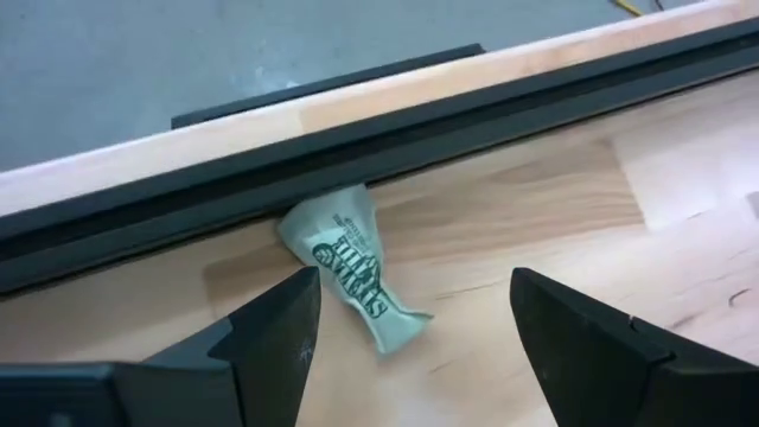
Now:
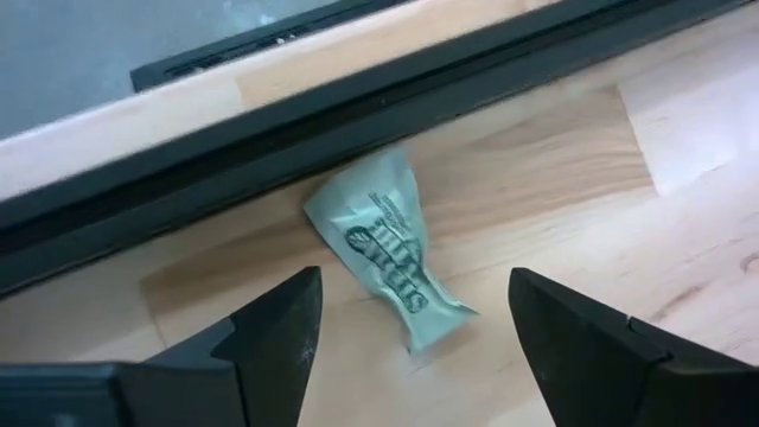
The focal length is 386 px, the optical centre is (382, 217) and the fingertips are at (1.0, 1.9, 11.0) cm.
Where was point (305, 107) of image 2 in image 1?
[343, 136]
